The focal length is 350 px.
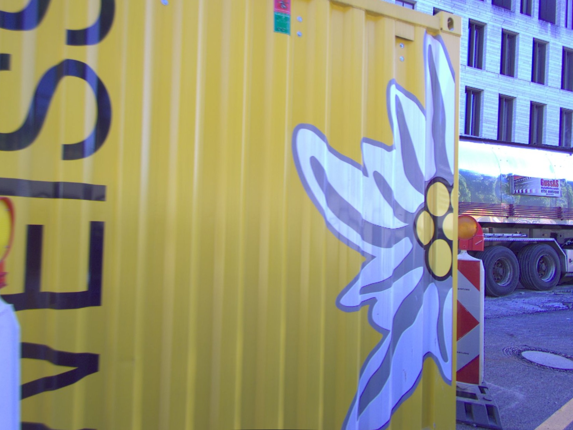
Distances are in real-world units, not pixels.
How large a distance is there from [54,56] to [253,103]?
2.77ft

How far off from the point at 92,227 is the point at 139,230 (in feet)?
0.85

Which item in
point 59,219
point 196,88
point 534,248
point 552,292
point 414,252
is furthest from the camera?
point 534,248

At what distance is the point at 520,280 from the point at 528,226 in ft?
4.76

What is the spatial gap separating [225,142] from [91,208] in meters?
0.57

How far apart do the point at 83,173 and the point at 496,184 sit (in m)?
8.68

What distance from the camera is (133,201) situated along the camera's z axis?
4.29 feet

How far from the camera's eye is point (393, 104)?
2.08 metres

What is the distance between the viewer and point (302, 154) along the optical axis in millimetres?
1678

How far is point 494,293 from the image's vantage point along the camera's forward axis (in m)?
7.64

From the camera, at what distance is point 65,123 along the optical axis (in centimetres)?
122

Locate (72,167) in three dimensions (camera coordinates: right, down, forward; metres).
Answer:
(-0.88, -0.19, 1.43)

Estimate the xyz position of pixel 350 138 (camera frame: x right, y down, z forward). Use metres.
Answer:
(0.33, -0.38, 1.86)

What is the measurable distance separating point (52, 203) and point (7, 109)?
35 cm

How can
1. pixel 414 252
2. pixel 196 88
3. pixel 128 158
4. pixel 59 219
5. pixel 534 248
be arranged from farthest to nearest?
pixel 534 248, pixel 414 252, pixel 196 88, pixel 128 158, pixel 59 219

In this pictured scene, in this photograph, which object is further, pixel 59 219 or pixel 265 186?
pixel 265 186

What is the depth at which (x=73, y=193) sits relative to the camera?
1.37 m

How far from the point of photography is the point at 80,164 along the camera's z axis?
1.28m

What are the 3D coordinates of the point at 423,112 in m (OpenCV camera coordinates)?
(0.82, -0.59, 2.14)

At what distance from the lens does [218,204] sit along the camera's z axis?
1.48 meters

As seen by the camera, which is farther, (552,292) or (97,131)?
(552,292)

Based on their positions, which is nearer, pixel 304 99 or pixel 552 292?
pixel 304 99

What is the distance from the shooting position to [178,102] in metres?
1.39
